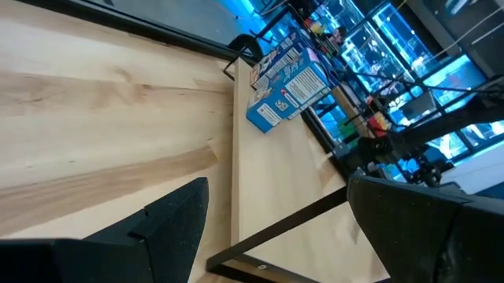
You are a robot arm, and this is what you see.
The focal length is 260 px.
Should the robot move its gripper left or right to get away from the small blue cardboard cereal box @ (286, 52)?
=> Left
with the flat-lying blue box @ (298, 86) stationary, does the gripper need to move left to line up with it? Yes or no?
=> No
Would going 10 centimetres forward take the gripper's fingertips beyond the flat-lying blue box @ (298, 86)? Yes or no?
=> No
